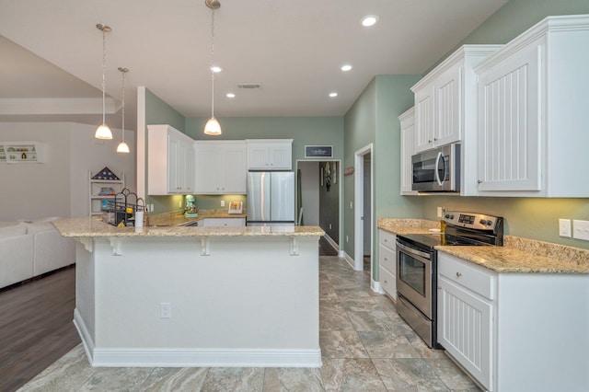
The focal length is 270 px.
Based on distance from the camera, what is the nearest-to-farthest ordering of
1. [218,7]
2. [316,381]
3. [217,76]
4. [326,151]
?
1. [316,381]
2. [218,7]
3. [217,76]
4. [326,151]

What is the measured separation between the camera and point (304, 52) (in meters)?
3.11

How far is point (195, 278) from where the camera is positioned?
217cm

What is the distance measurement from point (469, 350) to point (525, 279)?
2.08 ft

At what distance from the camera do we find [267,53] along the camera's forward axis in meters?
3.12

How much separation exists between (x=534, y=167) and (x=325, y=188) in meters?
5.87

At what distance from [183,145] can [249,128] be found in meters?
1.43

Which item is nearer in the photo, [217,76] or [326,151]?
[217,76]

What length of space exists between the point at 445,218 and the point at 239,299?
2.25 m

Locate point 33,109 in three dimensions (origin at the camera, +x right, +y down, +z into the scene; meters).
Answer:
(-4.96, -1.65, 5.21)

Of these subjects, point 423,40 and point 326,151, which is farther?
point 326,151

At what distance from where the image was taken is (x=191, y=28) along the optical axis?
2.62m

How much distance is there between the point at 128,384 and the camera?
1930 millimetres

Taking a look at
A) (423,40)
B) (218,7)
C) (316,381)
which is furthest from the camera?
(423,40)

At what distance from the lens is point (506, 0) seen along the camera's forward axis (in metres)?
2.30

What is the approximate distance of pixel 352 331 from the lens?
8.73 feet

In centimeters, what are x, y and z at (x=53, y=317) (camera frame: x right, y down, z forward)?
(-259, 130, 295)

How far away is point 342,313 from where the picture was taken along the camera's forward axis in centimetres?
308

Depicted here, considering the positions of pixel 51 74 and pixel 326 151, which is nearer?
pixel 51 74

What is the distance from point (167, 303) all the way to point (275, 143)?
3.68 metres

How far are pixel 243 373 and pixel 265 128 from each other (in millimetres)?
4541

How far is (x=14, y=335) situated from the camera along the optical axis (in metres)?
2.58

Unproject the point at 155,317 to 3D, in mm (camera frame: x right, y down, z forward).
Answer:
(-1105, 967, 2174)
